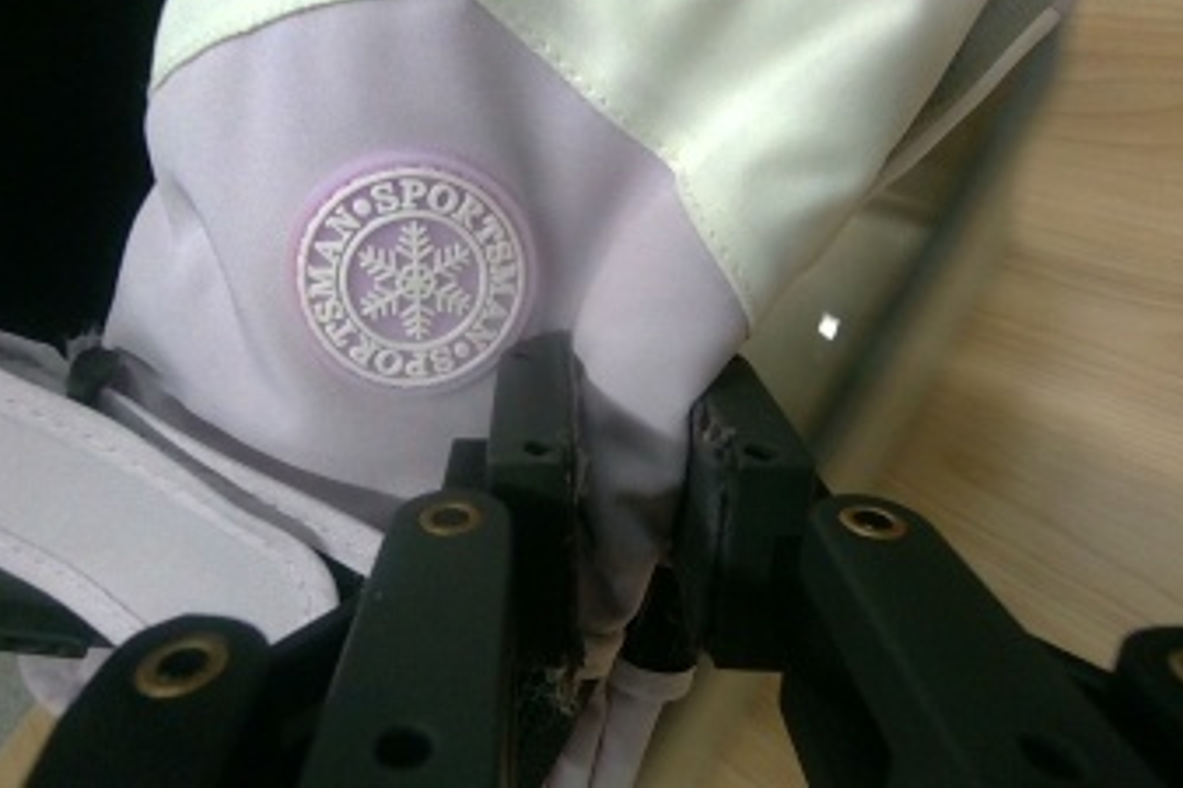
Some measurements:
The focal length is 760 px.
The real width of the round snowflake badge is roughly 2.7 centimeters.
